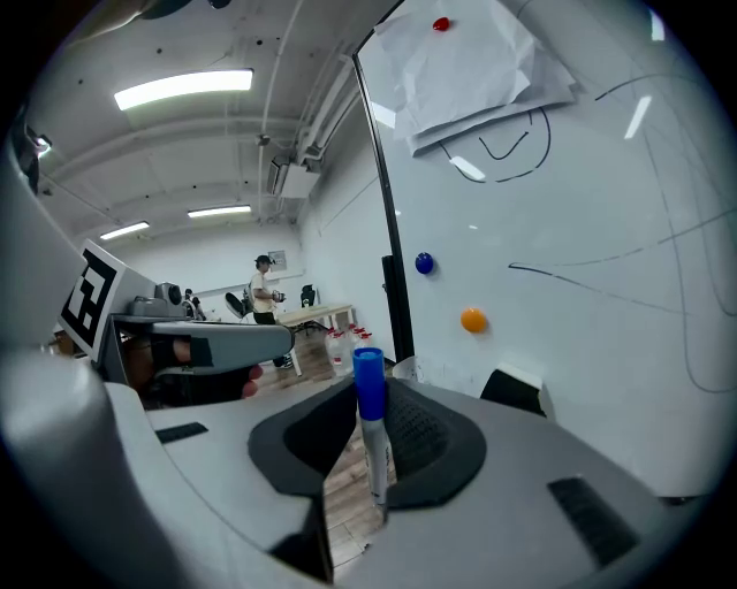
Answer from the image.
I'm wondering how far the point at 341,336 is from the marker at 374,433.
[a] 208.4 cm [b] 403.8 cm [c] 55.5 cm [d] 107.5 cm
[a] 208.4 cm
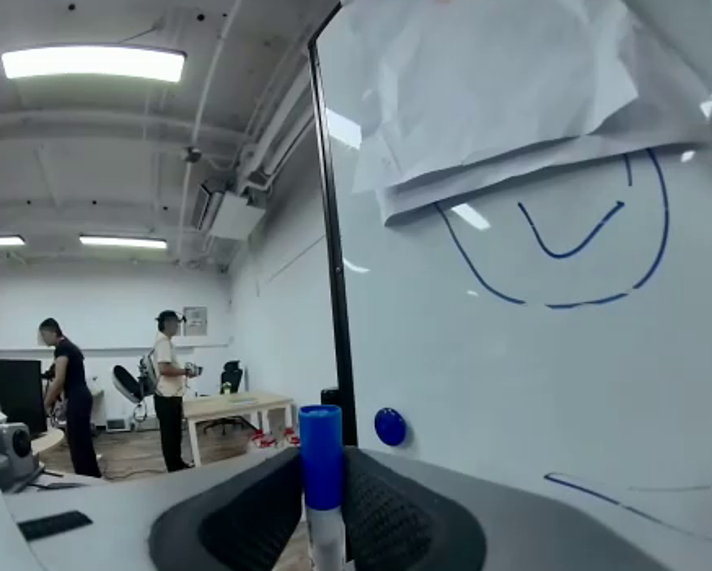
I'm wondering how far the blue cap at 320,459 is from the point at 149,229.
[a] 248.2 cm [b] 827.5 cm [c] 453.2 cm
[c] 453.2 cm
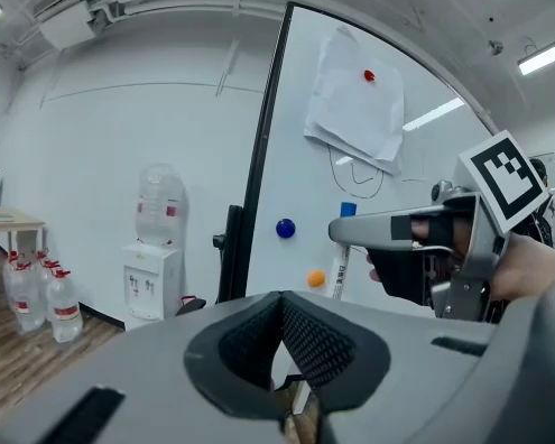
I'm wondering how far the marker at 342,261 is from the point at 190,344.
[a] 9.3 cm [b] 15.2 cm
[b] 15.2 cm
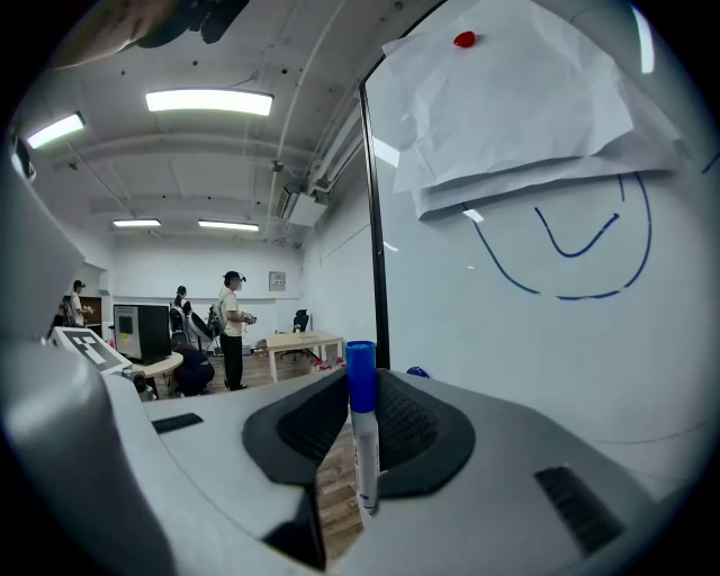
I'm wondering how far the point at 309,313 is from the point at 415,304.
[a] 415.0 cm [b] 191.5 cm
[a] 415.0 cm
